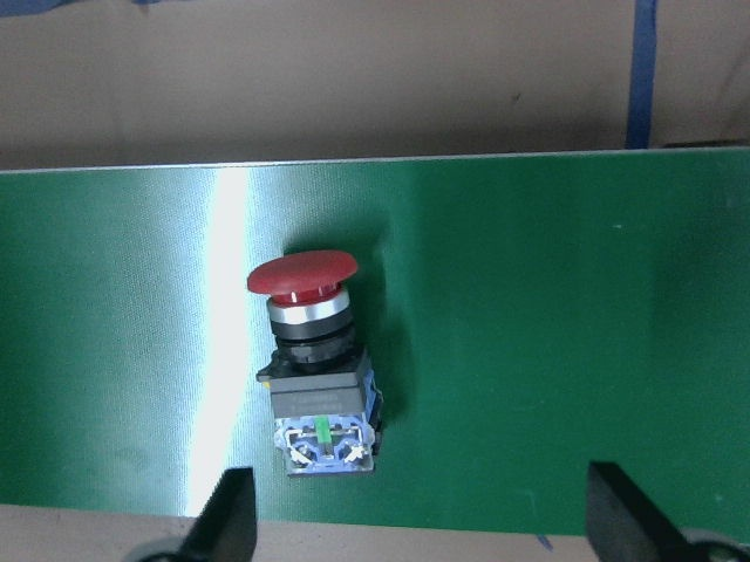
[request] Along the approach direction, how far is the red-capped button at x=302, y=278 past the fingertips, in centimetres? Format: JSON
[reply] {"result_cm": 2.3}
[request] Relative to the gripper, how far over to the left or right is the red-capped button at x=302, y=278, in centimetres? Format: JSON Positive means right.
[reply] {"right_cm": -3.6}
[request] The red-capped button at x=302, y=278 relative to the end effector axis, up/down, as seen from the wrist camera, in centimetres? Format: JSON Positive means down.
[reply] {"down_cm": -5.6}
